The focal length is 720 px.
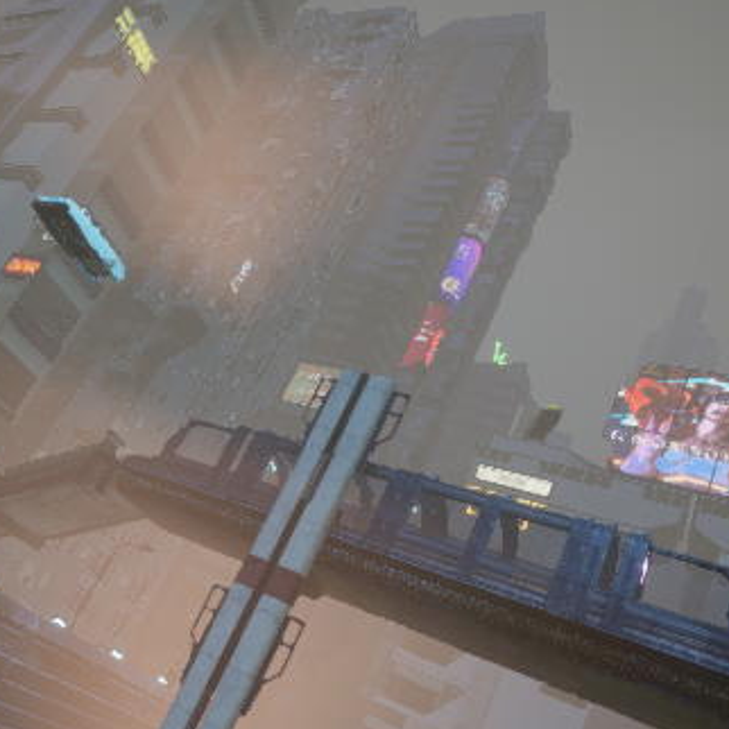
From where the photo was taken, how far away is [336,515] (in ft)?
84.8

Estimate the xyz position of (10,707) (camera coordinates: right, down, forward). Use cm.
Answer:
(-1613, 1570, 2947)

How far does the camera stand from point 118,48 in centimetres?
5508

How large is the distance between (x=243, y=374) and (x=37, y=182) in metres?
25.9

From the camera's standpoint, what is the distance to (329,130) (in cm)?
7651

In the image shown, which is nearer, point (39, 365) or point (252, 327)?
point (39, 365)

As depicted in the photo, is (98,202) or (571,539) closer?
(571,539)

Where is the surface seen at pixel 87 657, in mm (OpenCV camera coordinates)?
(-14362, 15233, 34420)

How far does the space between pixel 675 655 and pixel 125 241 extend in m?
46.4

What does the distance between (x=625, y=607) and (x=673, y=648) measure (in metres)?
1.49

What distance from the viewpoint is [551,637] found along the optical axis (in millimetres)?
22159

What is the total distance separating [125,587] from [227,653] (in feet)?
129

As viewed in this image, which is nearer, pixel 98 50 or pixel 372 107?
pixel 98 50

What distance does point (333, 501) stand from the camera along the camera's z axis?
24864 millimetres

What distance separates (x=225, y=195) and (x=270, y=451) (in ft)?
162

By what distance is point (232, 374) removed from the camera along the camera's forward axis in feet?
223

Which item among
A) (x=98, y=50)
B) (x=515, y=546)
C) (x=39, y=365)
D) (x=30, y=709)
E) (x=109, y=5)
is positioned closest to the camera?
(x=515, y=546)

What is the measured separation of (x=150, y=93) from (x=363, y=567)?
44.9 metres

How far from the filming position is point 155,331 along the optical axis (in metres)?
65.6

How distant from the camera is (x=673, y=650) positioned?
21099 mm

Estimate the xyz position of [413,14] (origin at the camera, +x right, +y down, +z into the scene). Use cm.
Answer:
(417, -3751, 8485)

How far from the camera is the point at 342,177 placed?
80.5 meters

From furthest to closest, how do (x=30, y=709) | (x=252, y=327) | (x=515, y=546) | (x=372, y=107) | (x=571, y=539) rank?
(x=372, y=107) > (x=252, y=327) > (x=30, y=709) > (x=515, y=546) > (x=571, y=539)
